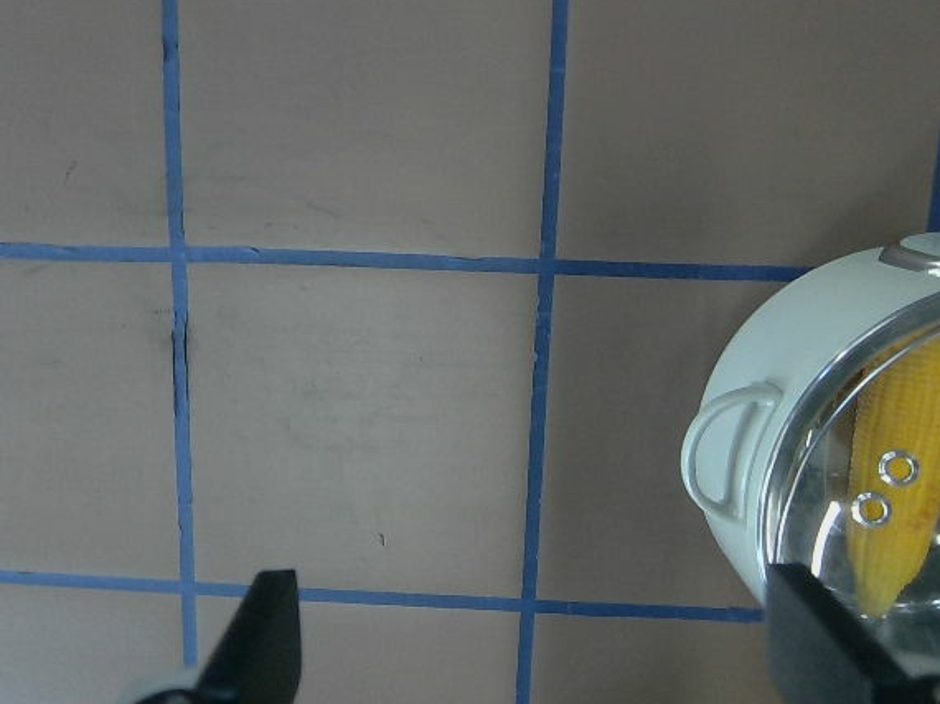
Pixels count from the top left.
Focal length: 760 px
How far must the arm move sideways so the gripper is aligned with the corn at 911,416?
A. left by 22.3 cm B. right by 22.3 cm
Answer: B.
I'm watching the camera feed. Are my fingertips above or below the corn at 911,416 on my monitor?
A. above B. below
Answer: B.
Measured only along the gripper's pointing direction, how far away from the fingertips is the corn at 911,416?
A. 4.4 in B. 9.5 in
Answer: B.
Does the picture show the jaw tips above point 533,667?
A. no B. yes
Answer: B.
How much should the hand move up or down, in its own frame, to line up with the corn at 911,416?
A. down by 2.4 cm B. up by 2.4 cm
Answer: A.
